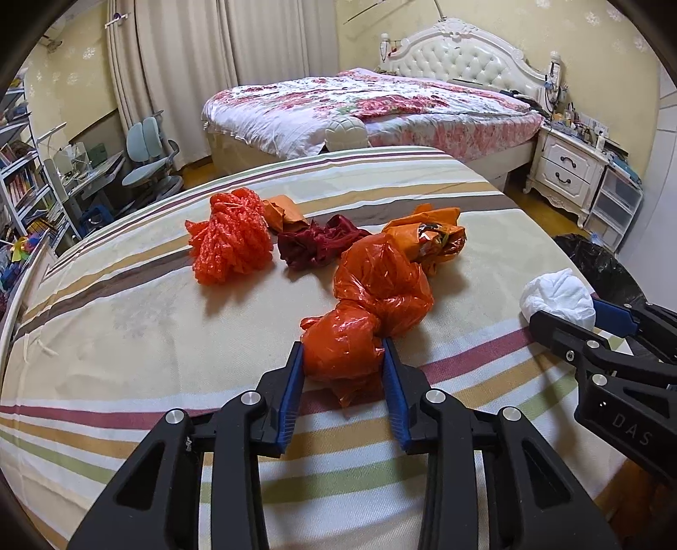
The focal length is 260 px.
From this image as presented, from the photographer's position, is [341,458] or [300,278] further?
[300,278]

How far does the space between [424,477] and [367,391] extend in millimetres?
50

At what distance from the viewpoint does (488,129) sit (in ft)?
2.563

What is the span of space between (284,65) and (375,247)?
3.014 m

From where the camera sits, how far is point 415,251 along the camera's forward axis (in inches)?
5.11

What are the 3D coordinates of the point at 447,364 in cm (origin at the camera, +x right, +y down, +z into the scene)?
(5.5, 4.1, 12.2)

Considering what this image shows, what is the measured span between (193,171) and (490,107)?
2.551 metres

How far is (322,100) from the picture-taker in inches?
26.00

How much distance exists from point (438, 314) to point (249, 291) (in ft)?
0.397

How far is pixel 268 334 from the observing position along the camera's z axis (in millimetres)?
143

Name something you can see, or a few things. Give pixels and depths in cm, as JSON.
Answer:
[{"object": "dark red wad", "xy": [317, 246], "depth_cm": 16.6}, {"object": "striped mattress", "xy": [127, 339], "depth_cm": 14.3}, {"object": "crumpled red plastic bag", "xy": [381, 284], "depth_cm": 11.4}]

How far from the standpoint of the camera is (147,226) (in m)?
0.255

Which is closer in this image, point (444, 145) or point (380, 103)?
point (380, 103)

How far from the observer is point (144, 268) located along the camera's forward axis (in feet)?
0.647

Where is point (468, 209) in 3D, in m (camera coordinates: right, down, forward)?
(0.120, -0.072, 0.218)

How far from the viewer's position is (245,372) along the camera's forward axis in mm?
127

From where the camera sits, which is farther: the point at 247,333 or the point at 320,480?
the point at 247,333

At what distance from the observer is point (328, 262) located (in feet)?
0.559
